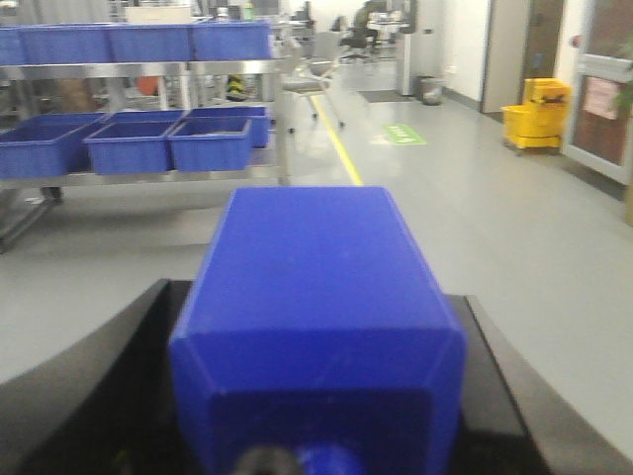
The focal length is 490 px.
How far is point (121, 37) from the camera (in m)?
2.079
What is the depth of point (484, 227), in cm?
256.9
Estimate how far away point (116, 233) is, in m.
2.542
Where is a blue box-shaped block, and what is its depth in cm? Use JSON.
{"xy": [317, 333], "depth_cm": 7.3}
